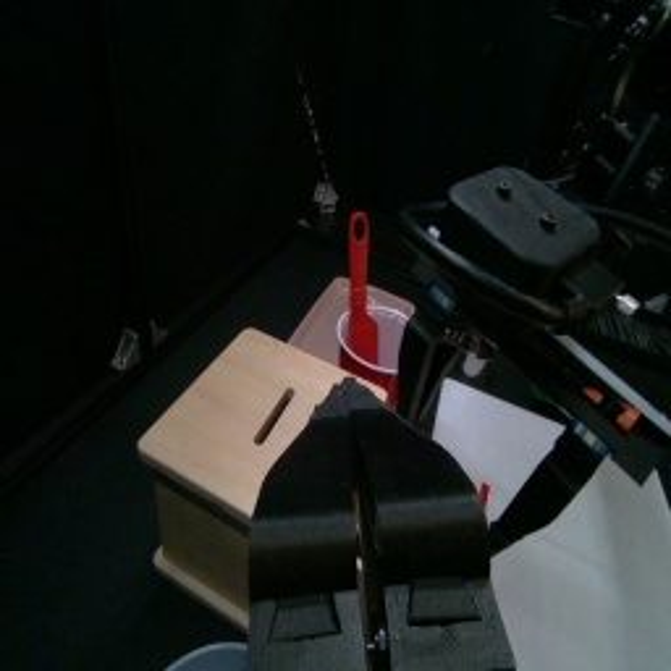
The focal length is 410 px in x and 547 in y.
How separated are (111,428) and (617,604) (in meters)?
0.458

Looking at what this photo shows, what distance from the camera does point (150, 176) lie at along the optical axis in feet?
1.380

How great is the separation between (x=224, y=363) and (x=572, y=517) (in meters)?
0.335

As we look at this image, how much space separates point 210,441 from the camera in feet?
0.858

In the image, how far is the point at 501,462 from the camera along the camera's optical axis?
417 millimetres

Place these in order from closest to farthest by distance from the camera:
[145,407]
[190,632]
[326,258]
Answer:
1. [190,632]
2. [145,407]
3. [326,258]

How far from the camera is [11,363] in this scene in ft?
1.074

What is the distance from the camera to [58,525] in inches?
12.31

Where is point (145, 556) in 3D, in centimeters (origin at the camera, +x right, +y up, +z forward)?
(-14.6, -12.5, 30.5)

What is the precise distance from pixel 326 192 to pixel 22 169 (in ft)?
2.044

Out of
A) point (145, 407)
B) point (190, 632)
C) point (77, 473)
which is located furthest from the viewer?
point (145, 407)

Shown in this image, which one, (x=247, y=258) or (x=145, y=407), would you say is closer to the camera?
(x=145, y=407)

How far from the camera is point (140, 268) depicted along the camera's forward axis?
42.2 centimetres

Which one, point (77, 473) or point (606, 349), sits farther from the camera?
point (606, 349)

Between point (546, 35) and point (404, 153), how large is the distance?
283mm

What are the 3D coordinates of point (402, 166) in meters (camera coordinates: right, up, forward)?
(0.135, 0.266, 0.837)

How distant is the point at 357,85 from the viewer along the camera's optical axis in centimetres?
80.5

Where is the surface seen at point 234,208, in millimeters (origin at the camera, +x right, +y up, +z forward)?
(-147, 139, 579)

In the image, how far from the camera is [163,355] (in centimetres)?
47.2

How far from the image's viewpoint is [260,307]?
22.83 inches

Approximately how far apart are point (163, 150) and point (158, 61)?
0.065 m

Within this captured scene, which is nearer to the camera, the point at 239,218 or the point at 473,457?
the point at 473,457

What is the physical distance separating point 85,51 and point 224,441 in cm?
27.5
